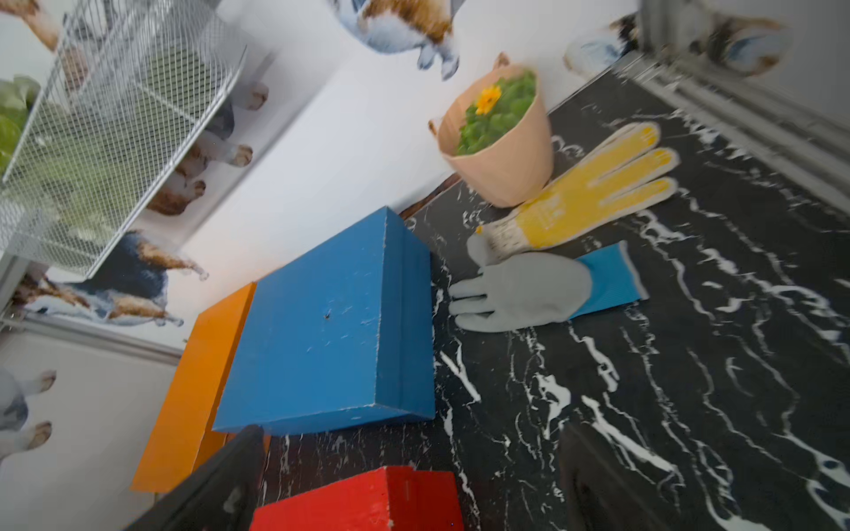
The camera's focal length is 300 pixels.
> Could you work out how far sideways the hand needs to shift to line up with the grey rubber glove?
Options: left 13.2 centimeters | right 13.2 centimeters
right 13.2 centimeters
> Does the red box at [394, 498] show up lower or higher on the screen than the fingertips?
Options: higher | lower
lower
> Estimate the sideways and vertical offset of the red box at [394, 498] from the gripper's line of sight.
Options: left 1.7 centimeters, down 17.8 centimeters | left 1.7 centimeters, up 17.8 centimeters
left 1.7 centimeters, down 17.8 centimeters
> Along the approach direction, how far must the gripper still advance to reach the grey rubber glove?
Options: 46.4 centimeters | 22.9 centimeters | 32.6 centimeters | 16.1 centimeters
22.9 centimeters
